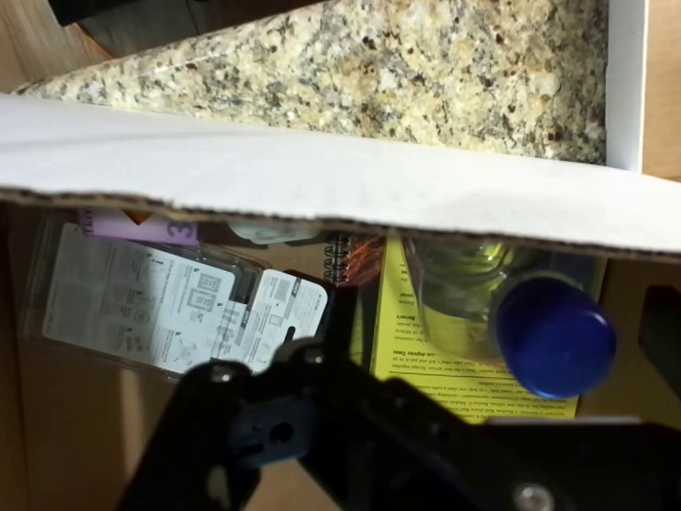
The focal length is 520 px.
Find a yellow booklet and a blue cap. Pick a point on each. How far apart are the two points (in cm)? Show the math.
Yellow booklet: at (475, 387), depth ~ 34.5 cm
Blue cap: at (554, 334), depth ~ 13.5 cm
Gap across the image ~ 6.7 cm
Depth gap = 34.5 - 13.5 = 21.0 cm
Straight-line distance = sqrt(gap across the image**2 + depth gap**2) = sqrt(6.7**2 + 21.0**2) = 22.0 cm
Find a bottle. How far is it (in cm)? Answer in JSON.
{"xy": [509, 313], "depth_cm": 14.6}
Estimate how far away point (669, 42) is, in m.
0.33
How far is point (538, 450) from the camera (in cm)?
8.8
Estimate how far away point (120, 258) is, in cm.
31.8
